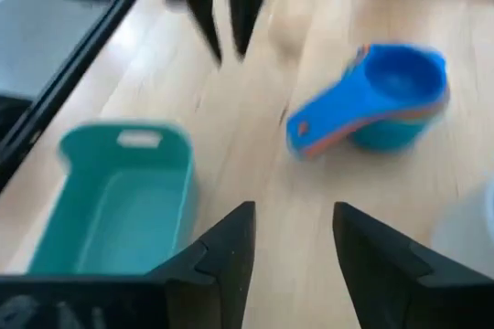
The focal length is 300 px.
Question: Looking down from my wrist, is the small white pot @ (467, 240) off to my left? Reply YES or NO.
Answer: NO

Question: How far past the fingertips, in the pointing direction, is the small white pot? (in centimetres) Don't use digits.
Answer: seven centimetres

